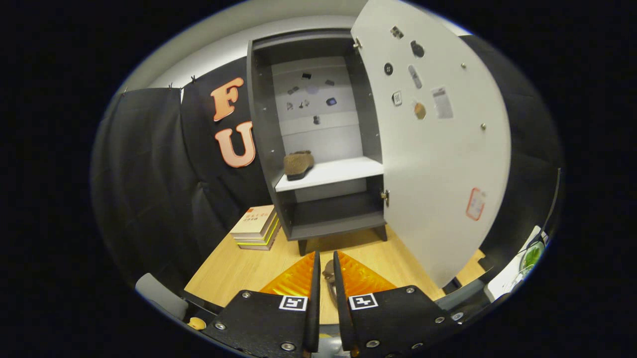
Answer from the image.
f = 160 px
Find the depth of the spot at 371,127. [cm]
around 52.1 centimetres
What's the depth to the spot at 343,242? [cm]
around 60.2 centimetres
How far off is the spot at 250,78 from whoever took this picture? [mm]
around 333 millimetres
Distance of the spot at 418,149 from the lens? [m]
around 0.279 metres
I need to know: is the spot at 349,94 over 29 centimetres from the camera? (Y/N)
Y
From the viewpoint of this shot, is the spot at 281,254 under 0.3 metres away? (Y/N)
N
